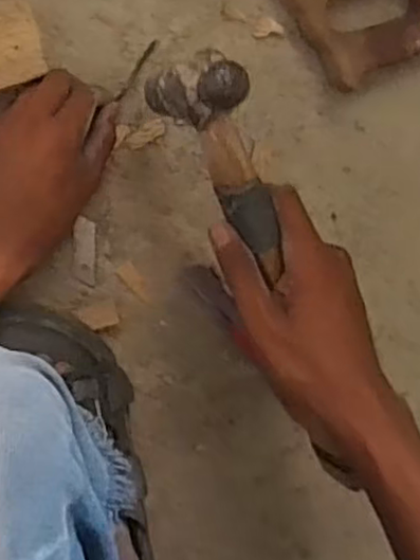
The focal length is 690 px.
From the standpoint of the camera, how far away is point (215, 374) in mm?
577

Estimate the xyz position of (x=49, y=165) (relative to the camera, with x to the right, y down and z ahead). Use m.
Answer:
(-0.104, -0.073, 0.434)

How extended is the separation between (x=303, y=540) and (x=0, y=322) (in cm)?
31.5

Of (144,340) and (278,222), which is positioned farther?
(144,340)

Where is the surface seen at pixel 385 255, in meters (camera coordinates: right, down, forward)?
(0.143, -0.023, 0.600)

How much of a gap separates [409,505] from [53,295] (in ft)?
0.89

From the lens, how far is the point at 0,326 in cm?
49.8

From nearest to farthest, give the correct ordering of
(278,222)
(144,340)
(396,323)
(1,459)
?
(1,459) < (278,222) < (144,340) < (396,323)

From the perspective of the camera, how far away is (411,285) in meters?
0.61

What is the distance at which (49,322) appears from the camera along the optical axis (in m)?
0.50

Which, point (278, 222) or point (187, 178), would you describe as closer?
point (278, 222)

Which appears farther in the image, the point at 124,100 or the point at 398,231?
the point at 398,231

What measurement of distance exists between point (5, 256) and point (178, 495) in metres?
0.26

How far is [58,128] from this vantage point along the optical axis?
0.43 m

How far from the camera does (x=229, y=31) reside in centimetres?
51.8

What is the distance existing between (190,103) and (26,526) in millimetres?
234

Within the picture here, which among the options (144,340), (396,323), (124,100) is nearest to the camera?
(124,100)

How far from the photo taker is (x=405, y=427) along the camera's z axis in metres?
0.42

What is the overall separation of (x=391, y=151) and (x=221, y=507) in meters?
0.32

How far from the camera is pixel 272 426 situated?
60.2 cm

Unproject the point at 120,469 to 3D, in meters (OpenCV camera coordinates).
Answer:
(-0.045, 0.089, 0.351)

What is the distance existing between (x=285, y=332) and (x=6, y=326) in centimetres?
20.6

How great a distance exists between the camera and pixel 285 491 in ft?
2.03
